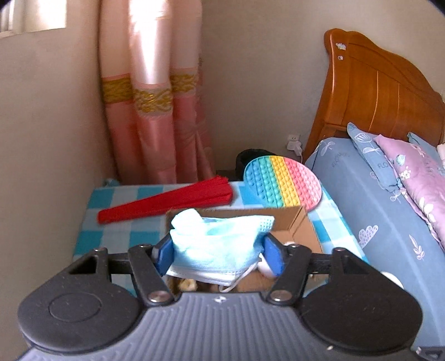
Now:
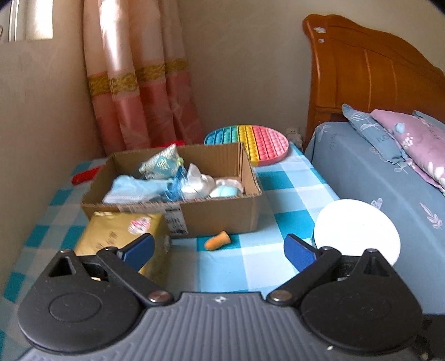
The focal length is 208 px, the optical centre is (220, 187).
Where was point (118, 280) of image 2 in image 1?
on the gripper
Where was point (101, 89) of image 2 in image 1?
[120, 96]
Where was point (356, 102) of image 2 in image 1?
[361, 122]
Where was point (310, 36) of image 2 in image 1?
[331, 51]
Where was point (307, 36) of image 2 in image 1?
[327, 50]
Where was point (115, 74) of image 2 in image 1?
[149, 88]
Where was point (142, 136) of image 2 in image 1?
[169, 159]
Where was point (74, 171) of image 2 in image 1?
[93, 201]
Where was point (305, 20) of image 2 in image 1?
[328, 32]
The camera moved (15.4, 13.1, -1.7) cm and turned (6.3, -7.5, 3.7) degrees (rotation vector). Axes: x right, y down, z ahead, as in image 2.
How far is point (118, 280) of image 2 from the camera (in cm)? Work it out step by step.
Match in image 1: it moves with the camera, so can't triangulate
Depth ≈ 6.7 cm
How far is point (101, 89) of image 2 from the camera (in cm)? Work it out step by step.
Match in image 1: (120, 96)
Lens distortion: too large to triangulate
Depth ≈ 48.7 cm
